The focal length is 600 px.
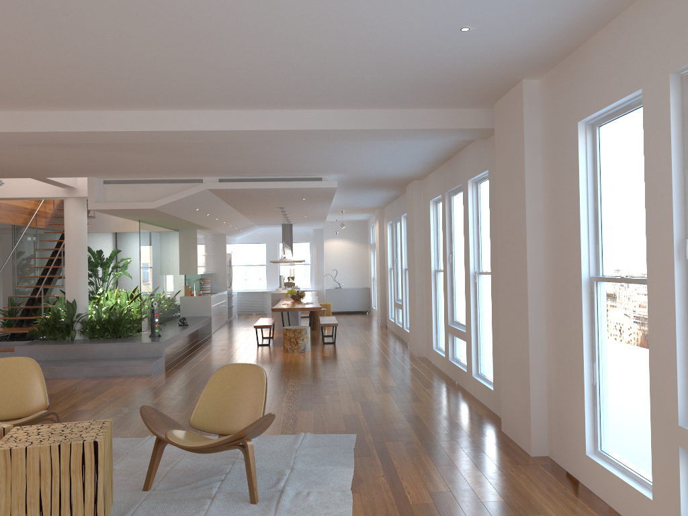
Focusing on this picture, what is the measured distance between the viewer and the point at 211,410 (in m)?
4.23

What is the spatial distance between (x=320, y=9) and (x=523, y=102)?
1952 millimetres

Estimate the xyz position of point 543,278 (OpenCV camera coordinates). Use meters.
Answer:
(1.49, 0.15, 4.43)

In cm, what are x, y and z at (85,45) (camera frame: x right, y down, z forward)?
(-155, -128, 357)

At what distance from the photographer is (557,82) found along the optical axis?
4.12 meters

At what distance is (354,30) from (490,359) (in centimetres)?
380

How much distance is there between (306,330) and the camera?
9.91 metres

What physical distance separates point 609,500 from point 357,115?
3.48 metres

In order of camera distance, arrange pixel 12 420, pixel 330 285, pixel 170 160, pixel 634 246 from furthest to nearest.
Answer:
pixel 330 285
pixel 170 160
pixel 12 420
pixel 634 246

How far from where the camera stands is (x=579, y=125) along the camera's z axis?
3.82m

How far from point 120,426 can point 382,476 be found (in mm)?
2723

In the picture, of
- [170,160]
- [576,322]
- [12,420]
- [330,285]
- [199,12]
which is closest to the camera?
[199,12]

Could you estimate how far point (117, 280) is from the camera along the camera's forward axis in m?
13.5

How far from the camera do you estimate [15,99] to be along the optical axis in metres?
4.68

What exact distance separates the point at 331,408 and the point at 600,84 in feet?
12.8

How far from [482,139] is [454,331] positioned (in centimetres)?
252

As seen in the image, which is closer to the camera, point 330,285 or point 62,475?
point 62,475

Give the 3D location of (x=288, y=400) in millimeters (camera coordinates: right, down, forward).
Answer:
(-596, 1529, 6410)

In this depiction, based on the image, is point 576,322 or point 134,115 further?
point 134,115

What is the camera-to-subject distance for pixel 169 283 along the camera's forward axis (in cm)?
1208

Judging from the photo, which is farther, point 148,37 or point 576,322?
point 576,322

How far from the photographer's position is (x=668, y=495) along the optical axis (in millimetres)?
2926

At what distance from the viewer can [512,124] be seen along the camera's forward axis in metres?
4.67
